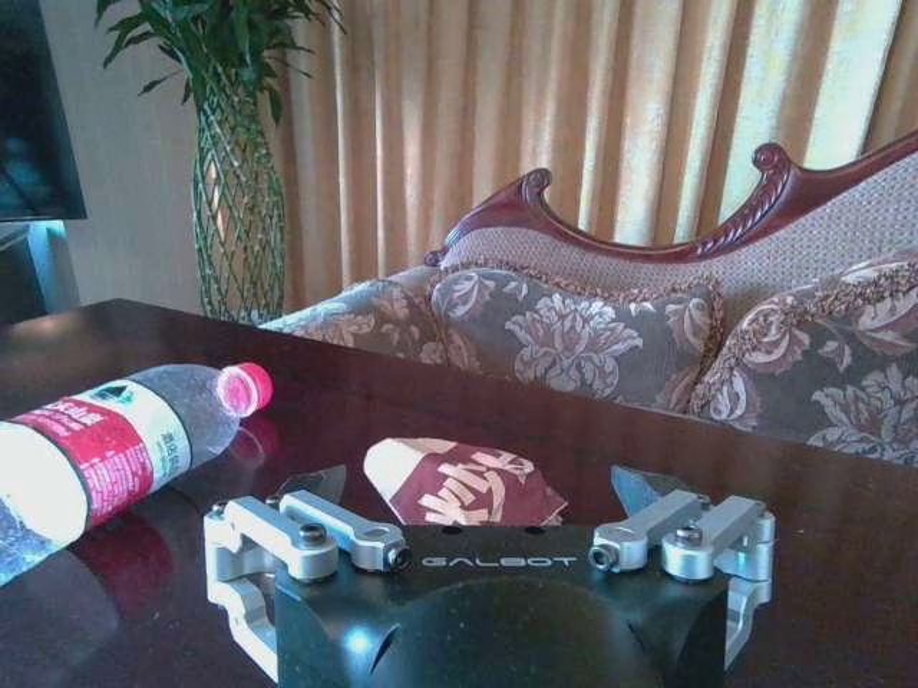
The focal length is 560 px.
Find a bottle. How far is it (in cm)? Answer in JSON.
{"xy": [108, 443], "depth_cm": 25.1}
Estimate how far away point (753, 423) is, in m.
1.136
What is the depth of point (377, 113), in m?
2.258
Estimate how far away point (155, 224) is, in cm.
249.3
